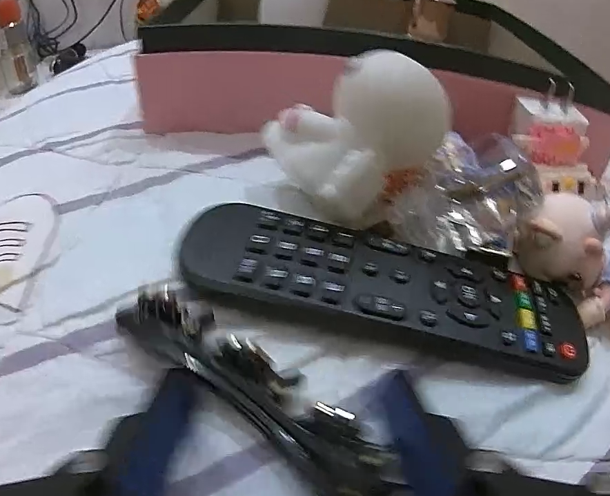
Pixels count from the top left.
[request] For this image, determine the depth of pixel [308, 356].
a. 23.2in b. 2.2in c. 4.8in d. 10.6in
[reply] c.
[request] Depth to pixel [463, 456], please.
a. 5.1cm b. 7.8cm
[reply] b.
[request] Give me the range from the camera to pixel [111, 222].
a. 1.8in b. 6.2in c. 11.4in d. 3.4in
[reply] b.
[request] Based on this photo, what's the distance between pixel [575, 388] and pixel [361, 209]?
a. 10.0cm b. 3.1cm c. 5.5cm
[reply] a.
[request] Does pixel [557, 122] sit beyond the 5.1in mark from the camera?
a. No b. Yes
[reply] b.
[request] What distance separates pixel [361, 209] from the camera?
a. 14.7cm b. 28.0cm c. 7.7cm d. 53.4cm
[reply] a.
